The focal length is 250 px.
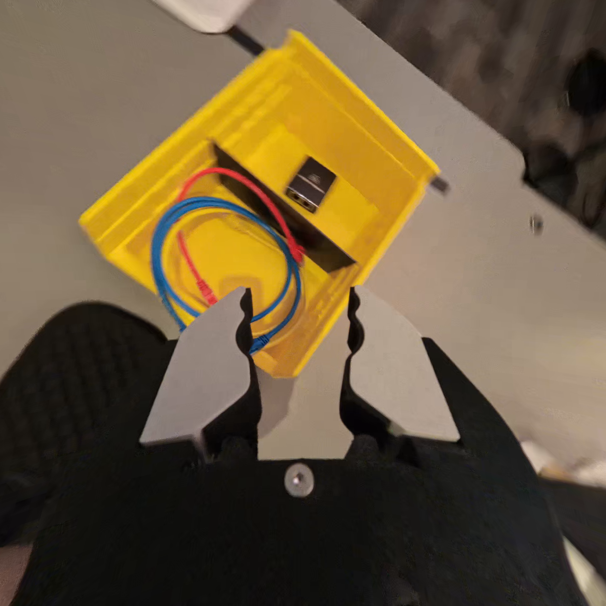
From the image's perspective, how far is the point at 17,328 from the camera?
0.26 m

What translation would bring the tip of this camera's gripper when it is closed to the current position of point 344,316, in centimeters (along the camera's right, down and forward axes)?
(5.8, 2.5, 20.3)

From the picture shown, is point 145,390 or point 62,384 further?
point 62,384

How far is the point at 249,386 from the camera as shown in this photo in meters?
0.07

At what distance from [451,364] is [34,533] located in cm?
39.6

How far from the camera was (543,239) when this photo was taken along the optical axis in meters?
0.50

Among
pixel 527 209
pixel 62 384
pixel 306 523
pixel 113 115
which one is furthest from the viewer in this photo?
pixel 527 209

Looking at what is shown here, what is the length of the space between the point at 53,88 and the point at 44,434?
1.237 ft

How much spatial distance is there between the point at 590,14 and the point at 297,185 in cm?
323.2

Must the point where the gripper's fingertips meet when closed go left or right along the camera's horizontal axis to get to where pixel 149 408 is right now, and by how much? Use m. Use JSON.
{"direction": "left", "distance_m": 0.040}

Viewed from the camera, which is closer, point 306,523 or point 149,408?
point 306,523

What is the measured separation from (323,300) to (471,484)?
9.58 inches

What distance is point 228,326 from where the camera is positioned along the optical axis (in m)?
0.10

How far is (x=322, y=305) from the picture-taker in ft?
0.93

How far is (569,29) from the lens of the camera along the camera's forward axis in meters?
1.76

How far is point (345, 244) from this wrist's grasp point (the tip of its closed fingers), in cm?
23.4

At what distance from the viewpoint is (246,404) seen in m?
0.07

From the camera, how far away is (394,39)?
136.7cm

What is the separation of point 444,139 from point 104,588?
22.49 inches

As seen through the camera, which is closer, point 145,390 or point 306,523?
point 306,523

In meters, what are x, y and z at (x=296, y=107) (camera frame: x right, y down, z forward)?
(-0.008, -0.242, 0.314)

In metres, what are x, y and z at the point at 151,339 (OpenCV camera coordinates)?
(-0.163, 0.040, 0.275)

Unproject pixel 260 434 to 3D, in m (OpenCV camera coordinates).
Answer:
(-0.051, 0.158, 0.306)

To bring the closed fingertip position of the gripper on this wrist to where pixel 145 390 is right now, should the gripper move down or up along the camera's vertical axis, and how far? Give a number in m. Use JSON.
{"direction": "down", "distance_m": 0.032}

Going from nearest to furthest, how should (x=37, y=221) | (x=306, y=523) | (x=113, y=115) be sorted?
1. (x=306, y=523)
2. (x=37, y=221)
3. (x=113, y=115)

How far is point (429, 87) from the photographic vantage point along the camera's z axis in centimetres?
43.3

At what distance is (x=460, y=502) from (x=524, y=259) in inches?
23.21
